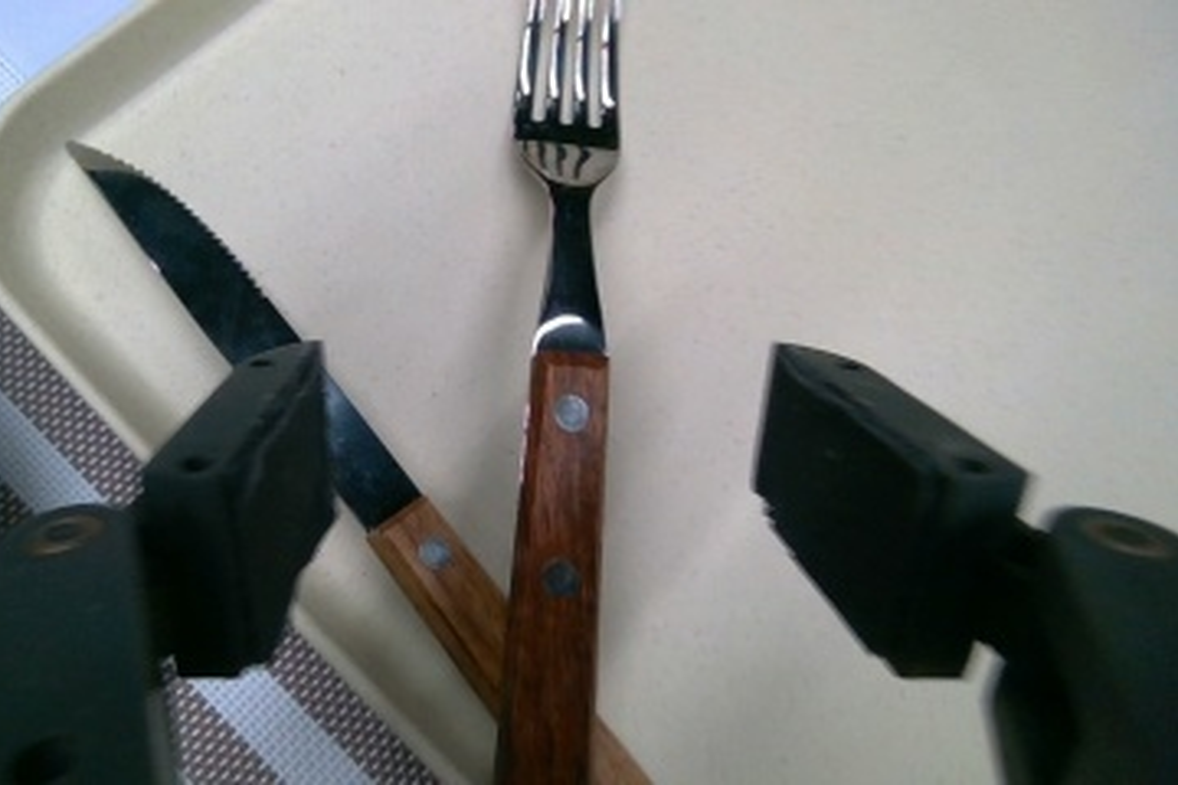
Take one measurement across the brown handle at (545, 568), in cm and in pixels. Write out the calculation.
Actual span ≈ 1.3 cm
Edges: (515, 567), (597, 571)
Span in pixels = √((597 − 515)² + (571 − 567)²) = 82 px
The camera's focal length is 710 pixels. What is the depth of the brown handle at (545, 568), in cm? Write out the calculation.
Depth = focal length × actual span / span in pixels = 710 × 1.3 / 82 = 11.3 cm
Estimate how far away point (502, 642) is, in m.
0.123
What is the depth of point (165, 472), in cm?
6.6
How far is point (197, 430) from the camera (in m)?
0.075
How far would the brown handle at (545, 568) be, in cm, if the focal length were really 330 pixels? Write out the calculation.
Depth = focal length × actual span / span in pixels = 330 × 1.3 / 82 = 5.2 cm
